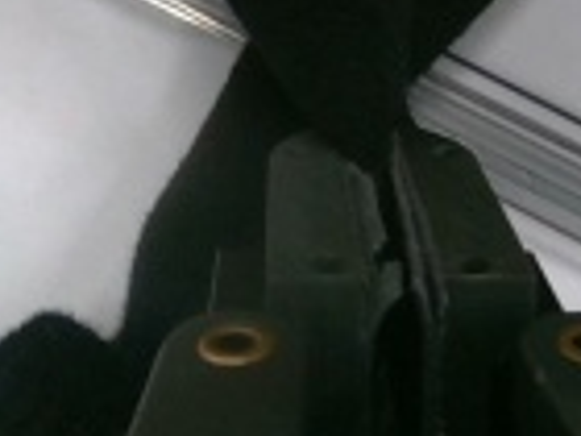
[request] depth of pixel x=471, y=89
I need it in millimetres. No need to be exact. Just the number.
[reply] 130
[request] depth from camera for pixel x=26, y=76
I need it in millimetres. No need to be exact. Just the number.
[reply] 124
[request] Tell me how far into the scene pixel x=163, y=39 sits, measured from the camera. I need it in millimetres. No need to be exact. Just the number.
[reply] 129
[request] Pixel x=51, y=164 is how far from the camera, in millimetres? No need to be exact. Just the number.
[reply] 121
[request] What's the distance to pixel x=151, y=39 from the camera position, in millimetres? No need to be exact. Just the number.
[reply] 129
